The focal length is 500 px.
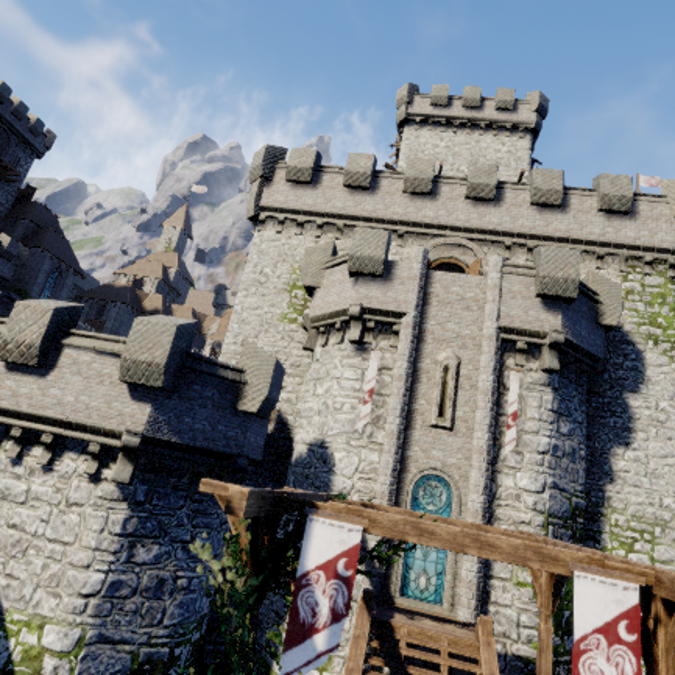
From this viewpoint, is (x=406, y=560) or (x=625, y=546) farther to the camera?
(x=625, y=546)

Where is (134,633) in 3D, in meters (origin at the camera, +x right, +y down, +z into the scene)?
(-5.36, 7.77, 14.15)

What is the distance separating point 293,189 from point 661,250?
56.6 ft

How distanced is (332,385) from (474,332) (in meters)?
5.65

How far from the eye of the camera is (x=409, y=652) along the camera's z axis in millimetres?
12325

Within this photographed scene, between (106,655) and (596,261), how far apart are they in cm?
2262

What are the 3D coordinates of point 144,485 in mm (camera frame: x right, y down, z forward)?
(-5412, 4081, 14587)

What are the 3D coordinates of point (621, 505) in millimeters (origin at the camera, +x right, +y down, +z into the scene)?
(10717, 6235, 19248)

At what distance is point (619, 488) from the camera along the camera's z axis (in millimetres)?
19413

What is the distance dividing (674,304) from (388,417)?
13.9 metres

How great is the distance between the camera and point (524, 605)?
1579 cm

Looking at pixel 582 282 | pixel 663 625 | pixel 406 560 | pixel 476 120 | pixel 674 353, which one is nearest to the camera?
pixel 663 625

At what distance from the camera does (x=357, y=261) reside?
741 inches

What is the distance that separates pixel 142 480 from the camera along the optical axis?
14576 millimetres

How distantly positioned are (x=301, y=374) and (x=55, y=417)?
10093mm

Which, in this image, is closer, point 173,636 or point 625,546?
point 173,636

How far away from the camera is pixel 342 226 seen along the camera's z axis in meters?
24.0

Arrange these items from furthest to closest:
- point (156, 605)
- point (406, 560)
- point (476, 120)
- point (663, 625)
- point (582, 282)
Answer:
1. point (476, 120)
2. point (582, 282)
3. point (406, 560)
4. point (156, 605)
5. point (663, 625)

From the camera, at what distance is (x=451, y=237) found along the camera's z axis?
76.0ft

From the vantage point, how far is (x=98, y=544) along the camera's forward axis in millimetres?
13937

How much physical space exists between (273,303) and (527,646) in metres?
15.9

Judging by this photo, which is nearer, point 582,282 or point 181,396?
point 181,396

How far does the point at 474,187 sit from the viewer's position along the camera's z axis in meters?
23.1
